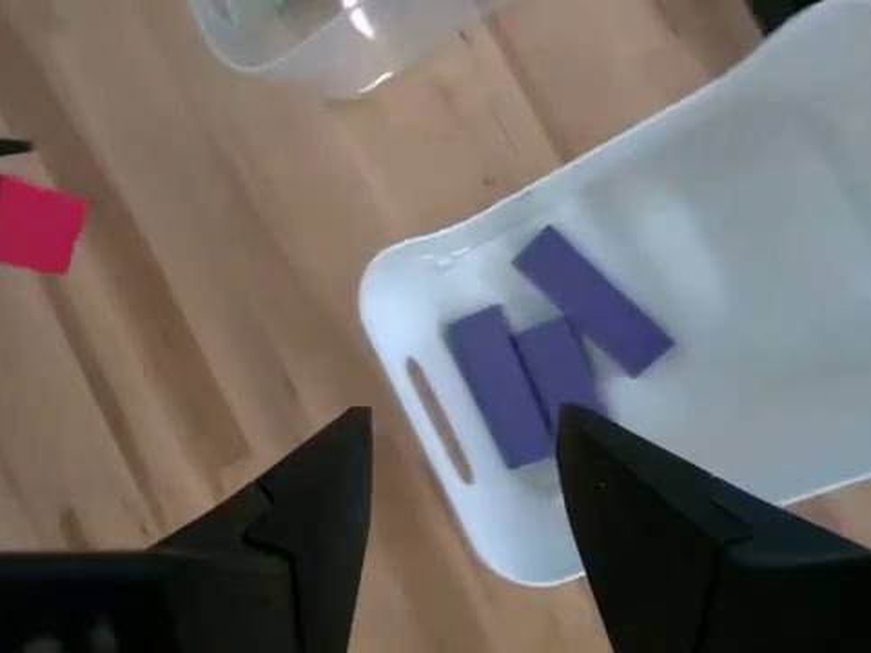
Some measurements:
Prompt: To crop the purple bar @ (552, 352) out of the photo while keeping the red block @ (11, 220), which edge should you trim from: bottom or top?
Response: bottom

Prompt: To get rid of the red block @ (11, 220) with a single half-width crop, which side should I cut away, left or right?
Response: left

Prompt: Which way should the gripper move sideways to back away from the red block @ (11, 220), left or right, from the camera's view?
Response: right

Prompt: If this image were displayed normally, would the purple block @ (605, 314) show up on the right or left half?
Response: right

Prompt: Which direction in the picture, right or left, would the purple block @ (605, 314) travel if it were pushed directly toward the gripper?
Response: left

